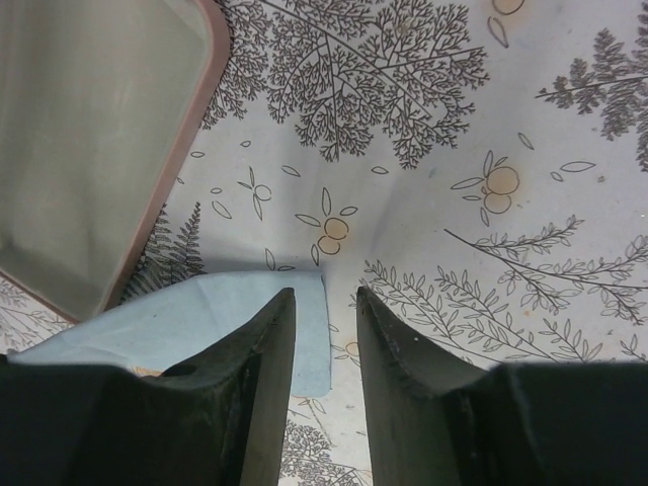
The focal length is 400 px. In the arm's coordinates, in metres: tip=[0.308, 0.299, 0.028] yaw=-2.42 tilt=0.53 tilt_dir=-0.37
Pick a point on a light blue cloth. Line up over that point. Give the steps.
Light blue cloth: at (152, 333)
Where the gripper would land: (334, 278)
Offset right in the picture ≈ -0.084 m
Offset up in the picture ≈ -0.032 m
Picture right, in the arm's axes = (cos(yaw), sin(yaw)) = (cos(-2.42), sin(-2.42)) = (-0.751, -0.661)
Picture up, in the arm's axes = (-sin(yaw), cos(yaw)) = (0.661, -0.751)
Move = offset right × picture right + offset up × picture up = -0.084 × (-0.751, -0.661) + (-0.032) × (0.661, -0.751) = (0.042, 0.080) m
Goal = tip + move = (0.308, 0.299) + (0.042, 0.080) = (0.350, 0.379) m
Length of the move = √(0.042² + 0.080²) = 0.090 m
Lined up before the move (within 0.02 m)? 0.090 ≥ 0.02, so no
